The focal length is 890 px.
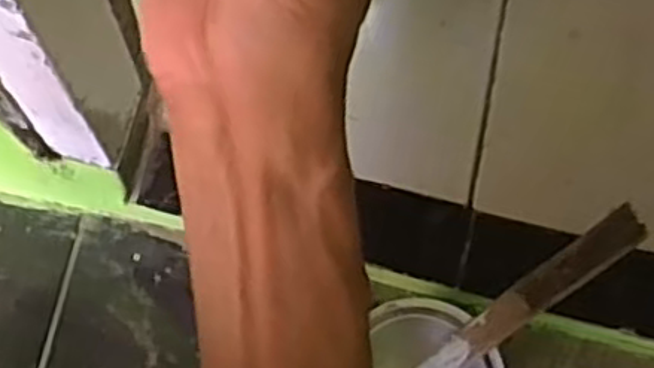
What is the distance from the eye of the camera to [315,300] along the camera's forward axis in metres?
0.273

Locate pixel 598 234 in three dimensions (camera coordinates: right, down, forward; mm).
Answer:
(145, 28, 477)

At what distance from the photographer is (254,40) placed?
0.800 ft

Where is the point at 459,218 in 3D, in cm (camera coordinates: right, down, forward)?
(9.6, 2.6, 64.7)

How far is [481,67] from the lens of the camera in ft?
2.321

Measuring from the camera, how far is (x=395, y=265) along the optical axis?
0.657 metres

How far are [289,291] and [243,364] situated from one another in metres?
0.031

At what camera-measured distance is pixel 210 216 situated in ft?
0.896

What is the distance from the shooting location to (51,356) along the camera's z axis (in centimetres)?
64.7

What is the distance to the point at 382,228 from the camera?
0.661 meters

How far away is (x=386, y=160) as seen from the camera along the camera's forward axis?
0.696 metres

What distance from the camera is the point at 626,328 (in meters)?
0.657

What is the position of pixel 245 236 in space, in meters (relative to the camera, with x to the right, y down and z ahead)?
(-0.025, 0.016, 0.268)
